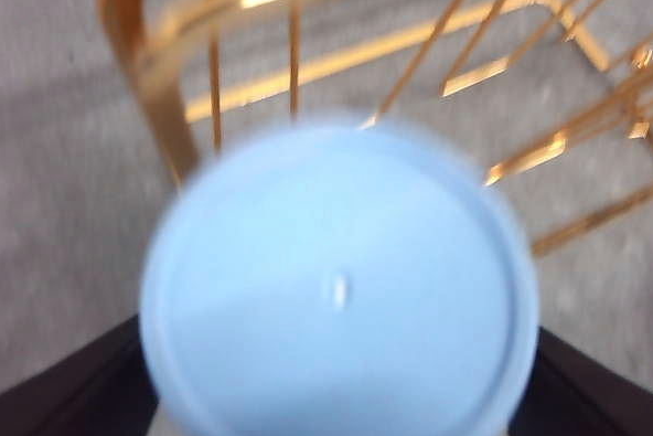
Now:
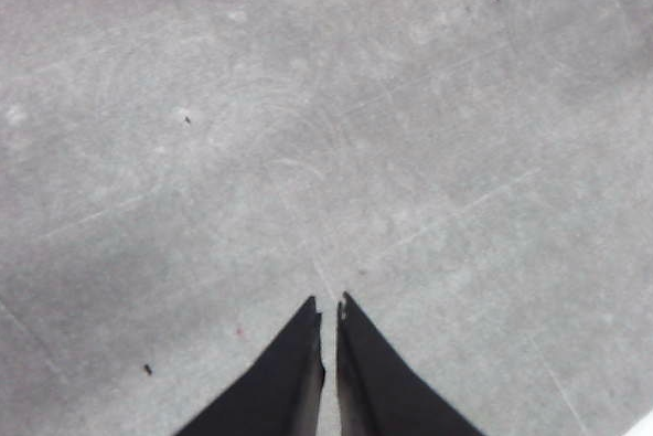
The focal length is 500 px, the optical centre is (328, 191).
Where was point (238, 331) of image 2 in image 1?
out of view
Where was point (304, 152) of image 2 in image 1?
out of view
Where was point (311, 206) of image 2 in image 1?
out of view
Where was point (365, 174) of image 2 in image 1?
out of view
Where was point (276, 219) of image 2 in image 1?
out of view
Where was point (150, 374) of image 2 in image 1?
out of view
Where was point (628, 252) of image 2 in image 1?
out of view
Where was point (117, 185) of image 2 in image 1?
out of view
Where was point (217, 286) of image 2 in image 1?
out of view
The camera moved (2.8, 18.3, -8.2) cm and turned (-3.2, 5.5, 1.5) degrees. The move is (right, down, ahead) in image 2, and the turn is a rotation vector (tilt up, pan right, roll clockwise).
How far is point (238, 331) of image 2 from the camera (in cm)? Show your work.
Same point in image 1: out of view, so can't triangulate
Depth ≈ 24.3 cm
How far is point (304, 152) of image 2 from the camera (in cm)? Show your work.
Same point in image 1: out of view, so can't triangulate
Depth ≈ 27.6 cm
